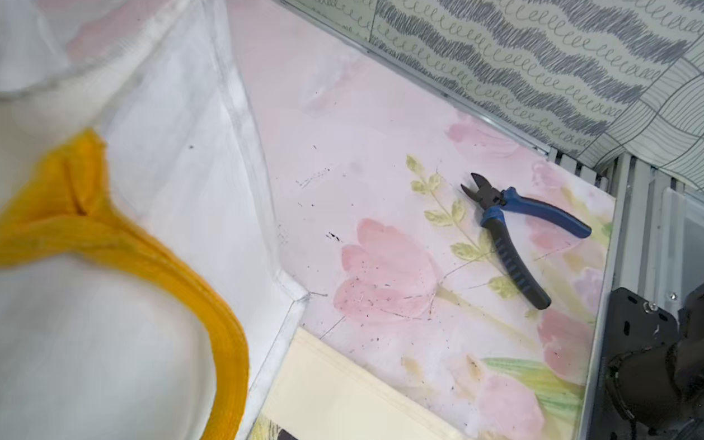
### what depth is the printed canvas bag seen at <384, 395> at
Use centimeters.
29 cm

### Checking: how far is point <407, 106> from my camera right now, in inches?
19 in

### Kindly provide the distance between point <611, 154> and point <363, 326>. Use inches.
17 in

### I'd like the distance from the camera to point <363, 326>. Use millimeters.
331 mm

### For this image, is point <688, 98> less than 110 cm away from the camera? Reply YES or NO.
YES

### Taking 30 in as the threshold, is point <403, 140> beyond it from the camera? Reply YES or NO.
NO

